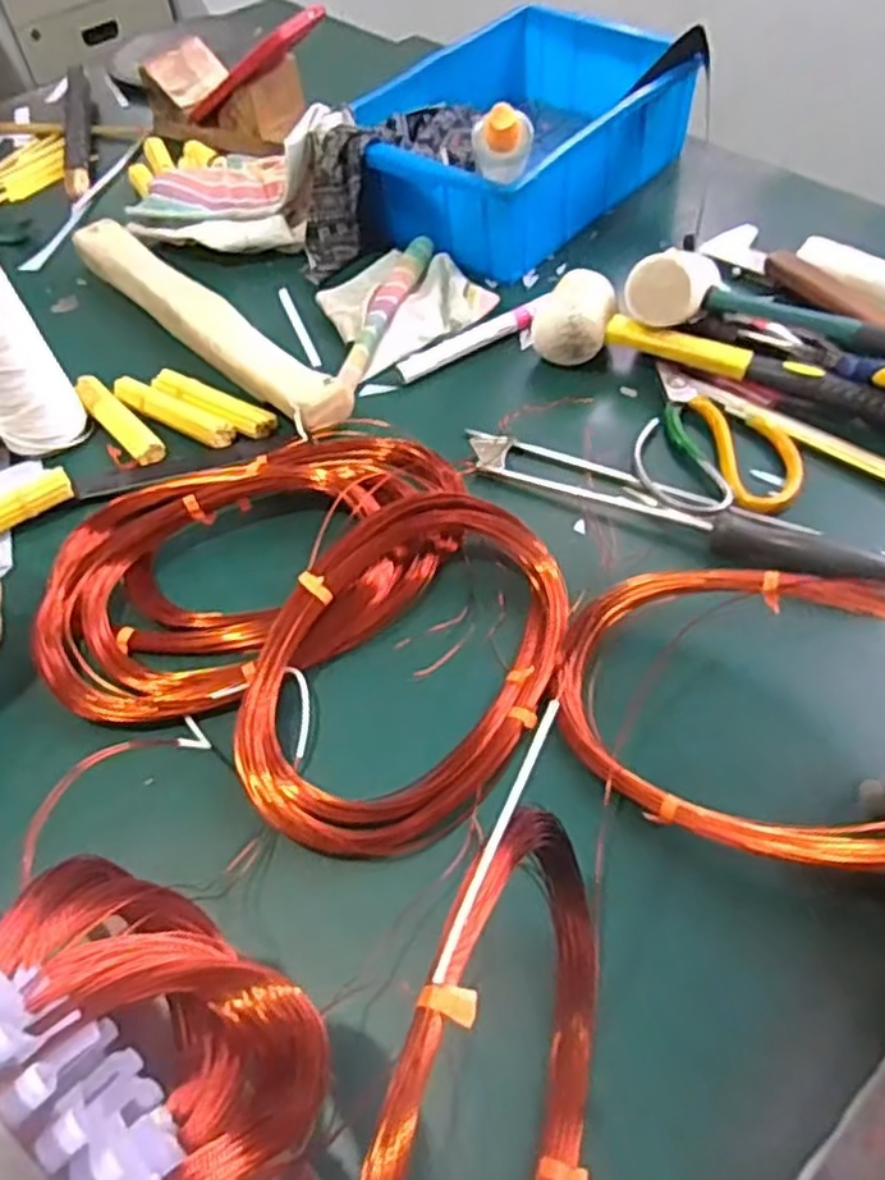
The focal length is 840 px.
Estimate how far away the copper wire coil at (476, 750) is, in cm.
44.7
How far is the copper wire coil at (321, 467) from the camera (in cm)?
49.6
